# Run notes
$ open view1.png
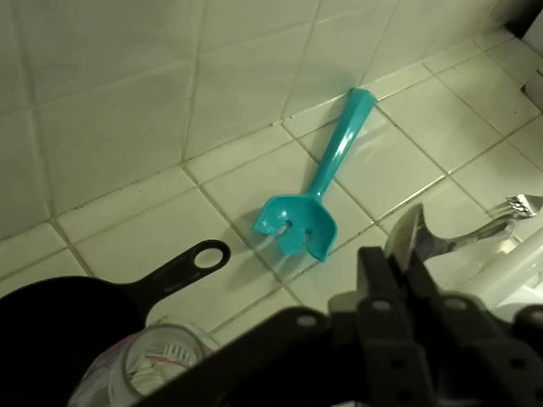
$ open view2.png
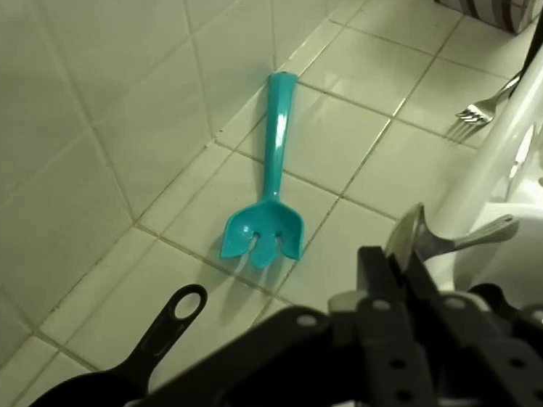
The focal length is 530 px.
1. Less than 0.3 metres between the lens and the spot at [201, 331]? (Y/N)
N
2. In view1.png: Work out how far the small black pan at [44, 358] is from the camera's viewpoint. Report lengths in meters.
0.330
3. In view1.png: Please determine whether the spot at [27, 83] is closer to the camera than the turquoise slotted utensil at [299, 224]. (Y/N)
Y
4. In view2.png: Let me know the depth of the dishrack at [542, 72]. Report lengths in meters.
0.381
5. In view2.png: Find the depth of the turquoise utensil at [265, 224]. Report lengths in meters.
0.439
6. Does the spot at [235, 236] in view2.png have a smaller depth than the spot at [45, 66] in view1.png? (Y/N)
N
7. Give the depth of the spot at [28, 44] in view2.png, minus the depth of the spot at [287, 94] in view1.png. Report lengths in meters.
-0.184
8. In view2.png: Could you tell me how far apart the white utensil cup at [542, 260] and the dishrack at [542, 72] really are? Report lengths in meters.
0.147
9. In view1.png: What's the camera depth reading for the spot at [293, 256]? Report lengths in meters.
0.427
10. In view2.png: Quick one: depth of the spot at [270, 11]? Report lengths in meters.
0.507
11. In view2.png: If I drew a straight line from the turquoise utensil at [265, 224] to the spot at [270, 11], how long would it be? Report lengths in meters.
0.210
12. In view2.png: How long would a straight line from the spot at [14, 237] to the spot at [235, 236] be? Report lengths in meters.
0.153
